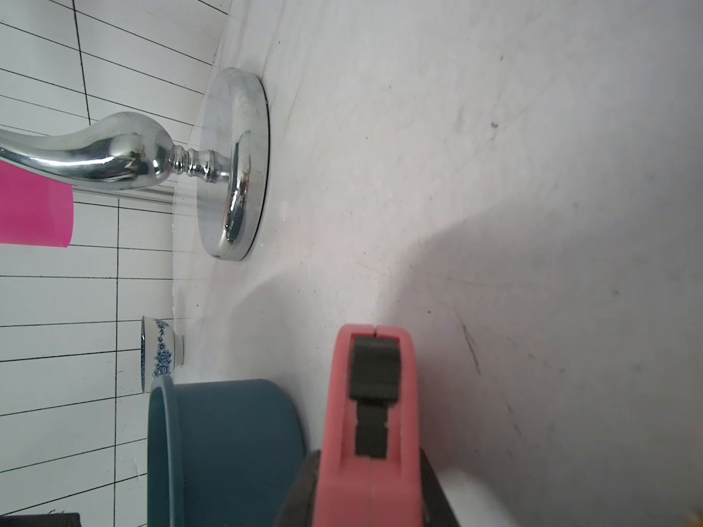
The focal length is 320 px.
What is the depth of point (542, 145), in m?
0.08
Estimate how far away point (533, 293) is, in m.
0.08
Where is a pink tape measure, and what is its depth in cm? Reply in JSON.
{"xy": [365, 519], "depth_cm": 6.3}
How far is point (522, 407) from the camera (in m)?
0.08
